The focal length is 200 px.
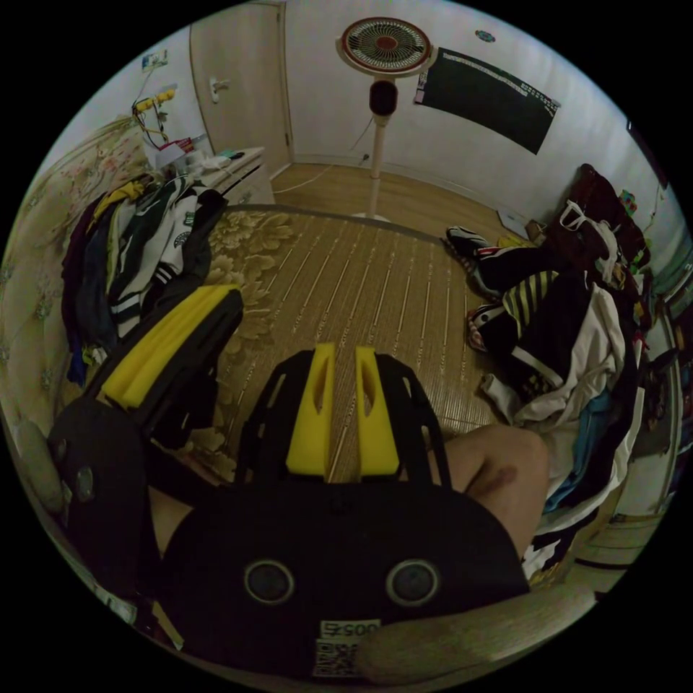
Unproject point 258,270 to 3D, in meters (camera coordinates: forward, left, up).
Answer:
(0.562, 0.281, 0.244)

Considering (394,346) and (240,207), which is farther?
(240,207)

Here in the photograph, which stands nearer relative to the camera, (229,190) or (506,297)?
(506,297)

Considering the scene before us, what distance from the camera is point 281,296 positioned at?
52.7 cm

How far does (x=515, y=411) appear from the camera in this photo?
404mm

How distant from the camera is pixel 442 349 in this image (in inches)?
19.28

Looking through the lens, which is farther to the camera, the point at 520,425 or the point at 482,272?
the point at 482,272

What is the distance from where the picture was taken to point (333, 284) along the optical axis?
0.545m

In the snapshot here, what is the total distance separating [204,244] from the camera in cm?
59.3

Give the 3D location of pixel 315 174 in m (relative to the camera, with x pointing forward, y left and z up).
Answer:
(1.857, 0.391, 2.081)

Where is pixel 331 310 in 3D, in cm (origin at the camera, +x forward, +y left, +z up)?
(51.6, 4.4, 10.2)

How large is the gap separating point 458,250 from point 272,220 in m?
0.688

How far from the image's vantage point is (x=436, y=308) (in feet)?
1.746

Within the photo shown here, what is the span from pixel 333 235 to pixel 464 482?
28.97 inches

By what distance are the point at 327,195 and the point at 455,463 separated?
7.241 feet

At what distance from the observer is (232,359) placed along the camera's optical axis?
18.10 inches

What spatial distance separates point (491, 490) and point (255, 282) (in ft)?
2.339

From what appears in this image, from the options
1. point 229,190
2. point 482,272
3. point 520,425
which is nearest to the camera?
point 520,425

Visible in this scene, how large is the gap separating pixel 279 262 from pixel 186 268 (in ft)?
1.105

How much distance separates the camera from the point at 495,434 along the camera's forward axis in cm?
28.6

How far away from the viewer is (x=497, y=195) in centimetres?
167.6

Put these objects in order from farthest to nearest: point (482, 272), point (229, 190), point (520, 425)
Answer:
point (229, 190)
point (482, 272)
point (520, 425)

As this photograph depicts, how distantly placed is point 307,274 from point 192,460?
1.933 ft
